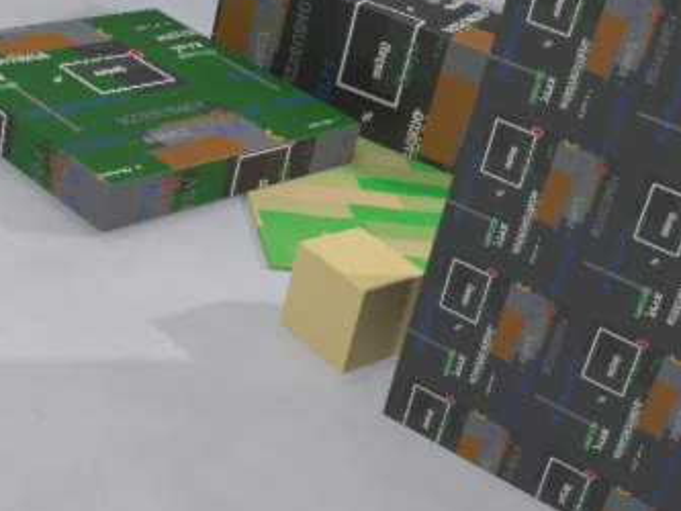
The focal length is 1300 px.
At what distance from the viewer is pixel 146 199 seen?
58.9 centimetres

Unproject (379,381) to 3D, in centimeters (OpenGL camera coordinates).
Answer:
(1.5, -5.0, -53.4)

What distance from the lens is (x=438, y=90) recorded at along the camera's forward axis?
2.311ft

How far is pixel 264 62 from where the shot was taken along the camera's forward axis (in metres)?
0.75

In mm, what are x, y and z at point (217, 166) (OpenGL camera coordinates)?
(-59, 42, -616)

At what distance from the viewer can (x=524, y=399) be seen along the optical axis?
1.573 ft

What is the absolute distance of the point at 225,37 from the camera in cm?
75.3

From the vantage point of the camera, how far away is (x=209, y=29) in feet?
2.77

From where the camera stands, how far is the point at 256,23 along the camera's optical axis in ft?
2.43

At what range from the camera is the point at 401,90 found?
71.4 centimetres

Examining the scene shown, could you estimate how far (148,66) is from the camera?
0.69 m
